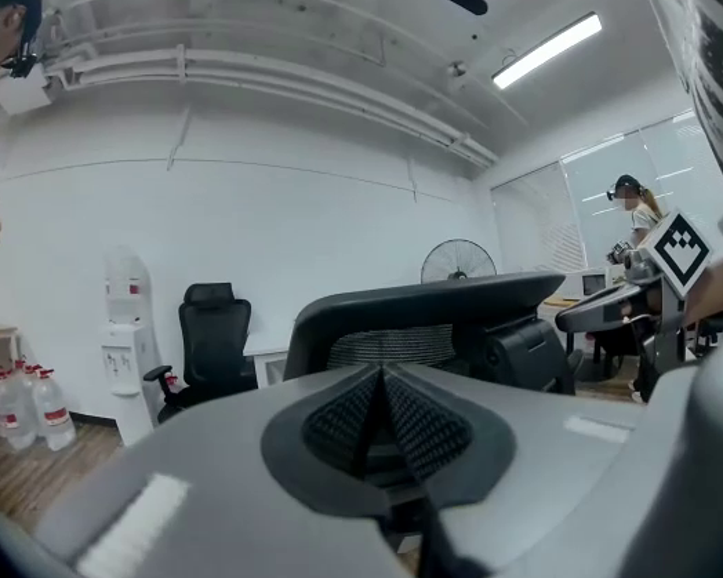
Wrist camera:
**In this picture, how far from the camera is point (537, 123)? In centimetres, please. Roughly is fine.**
Looks like 178 cm.

**Estimate how far from the lens point (271, 98) is. In centimetres, please. Roughly is fine.**
I'd say 158 cm.

**Range to point (358, 237)? In centimetres, please. Roughly is fine.**
It's 194 cm away.

**Of the two, point (333, 232) and point (457, 220), which one is farther back?**
Point (457, 220) is further.

